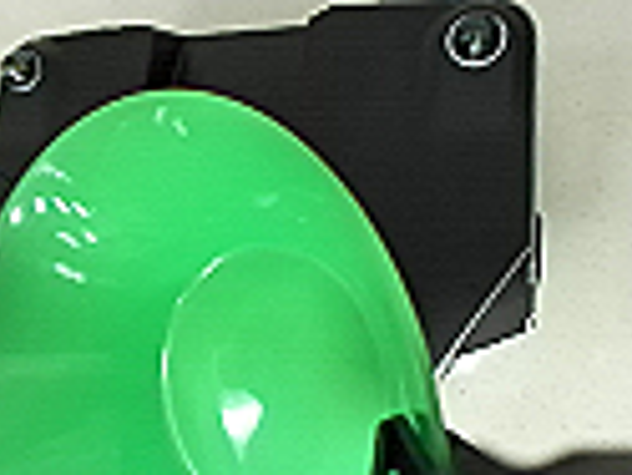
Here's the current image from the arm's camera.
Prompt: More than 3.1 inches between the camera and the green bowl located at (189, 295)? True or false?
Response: True.

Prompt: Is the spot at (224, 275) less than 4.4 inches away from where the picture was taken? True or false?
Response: False.

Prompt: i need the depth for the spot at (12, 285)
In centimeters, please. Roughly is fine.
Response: The depth is 18 centimeters.

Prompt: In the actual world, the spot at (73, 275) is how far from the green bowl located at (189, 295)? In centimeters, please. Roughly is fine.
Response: I get 4 centimeters.

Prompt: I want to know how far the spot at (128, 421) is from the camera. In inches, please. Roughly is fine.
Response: 7 inches, roughly.

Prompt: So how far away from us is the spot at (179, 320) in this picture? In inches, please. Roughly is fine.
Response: The camera is 7 inches from the spot at (179, 320).

